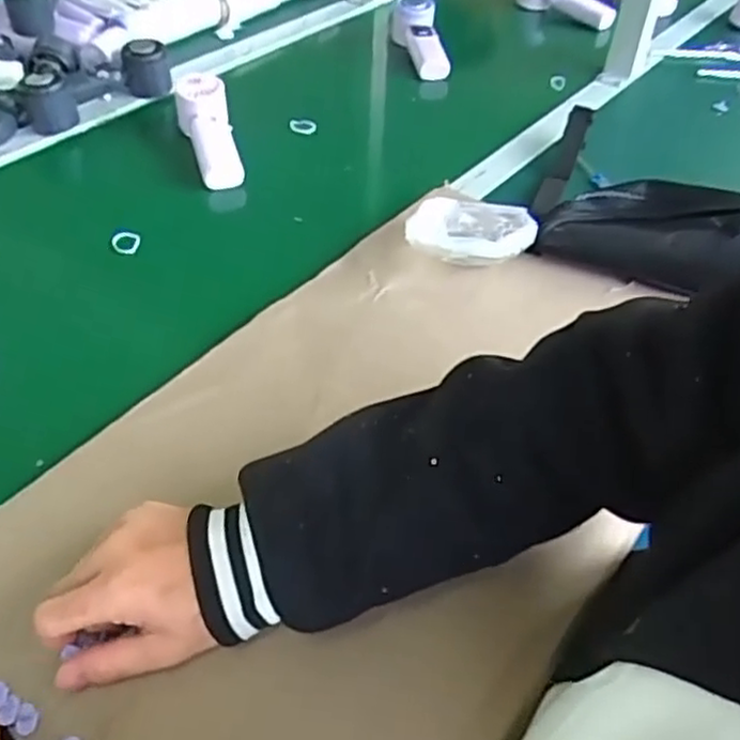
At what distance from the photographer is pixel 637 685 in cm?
29.2

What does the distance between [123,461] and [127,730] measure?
0.17 metres

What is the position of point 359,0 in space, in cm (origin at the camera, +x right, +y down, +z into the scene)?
(-1.6, -58.5, 117.9)

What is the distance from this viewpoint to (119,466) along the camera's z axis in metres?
0.50

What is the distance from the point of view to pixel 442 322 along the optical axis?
0.65m

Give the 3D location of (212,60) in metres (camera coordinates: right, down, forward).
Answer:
(-0.213, -0.417, 1.003)

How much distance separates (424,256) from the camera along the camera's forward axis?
0.68 meters

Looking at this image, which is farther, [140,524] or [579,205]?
[579,205]

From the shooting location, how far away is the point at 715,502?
317 millimetres

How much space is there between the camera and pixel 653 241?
0.68 metres

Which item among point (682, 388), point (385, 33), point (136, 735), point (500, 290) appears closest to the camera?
point (682, 388)

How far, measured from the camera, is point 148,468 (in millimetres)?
501

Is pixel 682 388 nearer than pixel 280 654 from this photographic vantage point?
Yes

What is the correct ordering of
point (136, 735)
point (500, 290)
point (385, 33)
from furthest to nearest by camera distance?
point (385, 33), point (500, 290), point (136, 735)

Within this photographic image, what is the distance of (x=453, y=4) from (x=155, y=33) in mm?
607

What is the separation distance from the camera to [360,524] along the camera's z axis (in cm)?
39.9

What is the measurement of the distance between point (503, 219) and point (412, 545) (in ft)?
1.27

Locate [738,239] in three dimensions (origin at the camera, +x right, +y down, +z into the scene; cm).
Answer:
(32.7, -11.6, 66.1)

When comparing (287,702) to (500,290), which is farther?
(500,290)

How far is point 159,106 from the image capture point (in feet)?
3.07

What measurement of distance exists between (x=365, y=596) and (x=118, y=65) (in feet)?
2.48

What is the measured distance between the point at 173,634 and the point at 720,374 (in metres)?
0.30

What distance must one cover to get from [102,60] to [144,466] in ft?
2.02
